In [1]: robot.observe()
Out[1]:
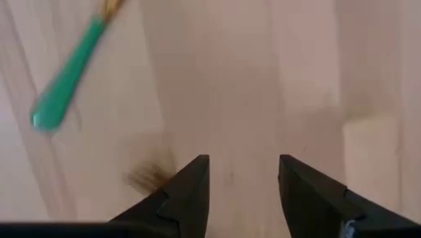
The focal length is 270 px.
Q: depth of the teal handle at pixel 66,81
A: 0.212 meters
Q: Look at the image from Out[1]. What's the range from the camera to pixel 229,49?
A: 0.202 meters
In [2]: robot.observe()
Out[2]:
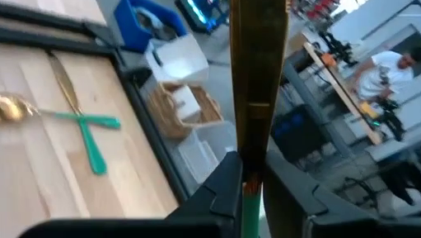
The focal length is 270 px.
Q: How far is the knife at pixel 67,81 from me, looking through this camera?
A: 0.452 meters
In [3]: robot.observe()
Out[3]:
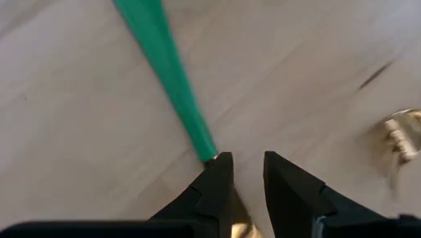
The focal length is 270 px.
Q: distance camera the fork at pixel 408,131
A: 0.146 meters
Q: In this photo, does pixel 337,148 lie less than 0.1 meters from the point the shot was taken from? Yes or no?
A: no
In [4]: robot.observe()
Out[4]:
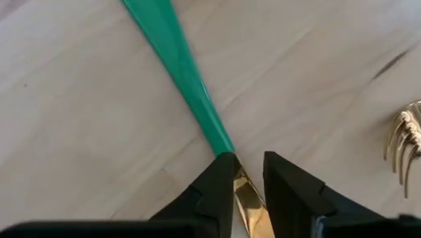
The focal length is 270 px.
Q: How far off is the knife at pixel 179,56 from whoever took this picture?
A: 0.127 meters
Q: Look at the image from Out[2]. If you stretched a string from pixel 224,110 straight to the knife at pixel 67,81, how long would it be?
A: 2.103 meters
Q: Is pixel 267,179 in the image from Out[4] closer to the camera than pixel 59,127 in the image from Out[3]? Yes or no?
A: yes
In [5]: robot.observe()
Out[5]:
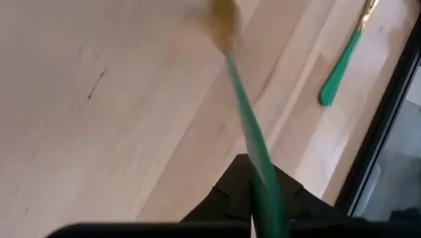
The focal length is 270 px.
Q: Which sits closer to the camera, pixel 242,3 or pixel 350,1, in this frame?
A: pixel 242,3
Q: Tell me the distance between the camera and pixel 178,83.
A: 0.209 meters
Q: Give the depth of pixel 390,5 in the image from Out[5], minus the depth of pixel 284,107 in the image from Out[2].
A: -2.850 meters
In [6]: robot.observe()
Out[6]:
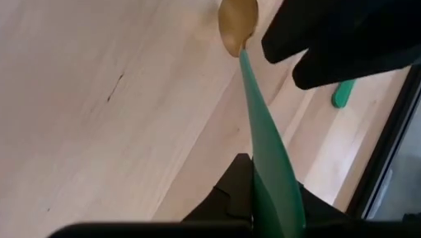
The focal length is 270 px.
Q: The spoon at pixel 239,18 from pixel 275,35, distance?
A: 0.079 meters
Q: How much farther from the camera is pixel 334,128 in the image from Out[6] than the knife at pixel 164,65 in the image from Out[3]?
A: 0.167 meters
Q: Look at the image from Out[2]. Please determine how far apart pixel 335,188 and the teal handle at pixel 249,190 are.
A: 3.577 meters
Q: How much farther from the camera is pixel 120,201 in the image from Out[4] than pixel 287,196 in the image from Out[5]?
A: 0.057 meters
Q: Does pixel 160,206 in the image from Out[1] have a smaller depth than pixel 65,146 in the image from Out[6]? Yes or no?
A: yes
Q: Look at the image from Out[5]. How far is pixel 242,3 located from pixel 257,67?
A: 0.056 meters
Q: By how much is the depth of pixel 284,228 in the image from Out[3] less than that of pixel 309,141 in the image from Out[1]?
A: 0.137 meters
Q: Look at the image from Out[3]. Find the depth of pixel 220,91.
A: 0.139 meters
